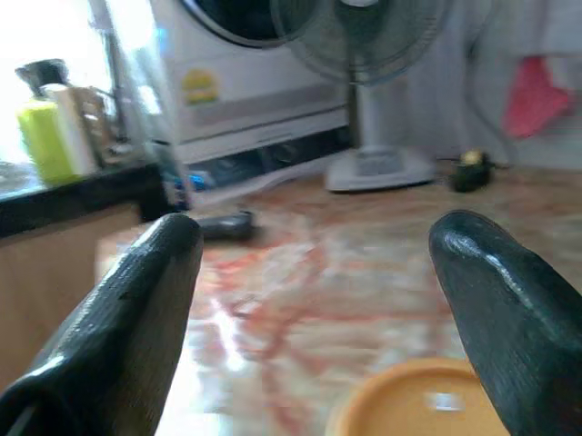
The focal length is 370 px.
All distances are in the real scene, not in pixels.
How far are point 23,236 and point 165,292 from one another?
3.514 ft

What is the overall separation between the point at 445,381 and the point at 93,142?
3.528 feet

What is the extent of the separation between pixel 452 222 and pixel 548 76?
0.809 meters

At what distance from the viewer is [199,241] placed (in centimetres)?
10.1

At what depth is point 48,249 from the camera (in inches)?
37.46

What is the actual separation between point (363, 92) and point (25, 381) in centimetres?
86.8

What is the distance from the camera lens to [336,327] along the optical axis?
0.378 m

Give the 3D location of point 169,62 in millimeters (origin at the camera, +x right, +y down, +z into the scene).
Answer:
(-295, -368, 877)

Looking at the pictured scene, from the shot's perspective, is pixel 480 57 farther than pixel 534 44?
Yes

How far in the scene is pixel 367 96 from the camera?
2.746ft

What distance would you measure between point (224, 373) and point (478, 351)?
1.005ft

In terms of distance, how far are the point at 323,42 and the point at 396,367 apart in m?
0.713

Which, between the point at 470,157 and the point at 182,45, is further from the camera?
the point at 182,45

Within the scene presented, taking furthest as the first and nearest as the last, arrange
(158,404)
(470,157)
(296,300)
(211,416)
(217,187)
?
(217,187) → (470,157) → (296,300) → (211,416) → (158,404)

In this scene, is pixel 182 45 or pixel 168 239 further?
pixel 182 45

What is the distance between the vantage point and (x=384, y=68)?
76.6 cm

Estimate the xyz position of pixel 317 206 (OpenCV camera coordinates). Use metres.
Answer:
(0.052, -0.018, 0.755)

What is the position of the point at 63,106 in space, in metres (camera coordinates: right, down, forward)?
(-0.596, -0.283, 0.948)

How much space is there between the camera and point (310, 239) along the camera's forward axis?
0.600 m

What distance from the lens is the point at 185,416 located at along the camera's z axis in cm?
30.0

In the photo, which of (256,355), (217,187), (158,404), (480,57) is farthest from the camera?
(217,187)

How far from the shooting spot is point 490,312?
7.1 cm

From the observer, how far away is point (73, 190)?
950mm
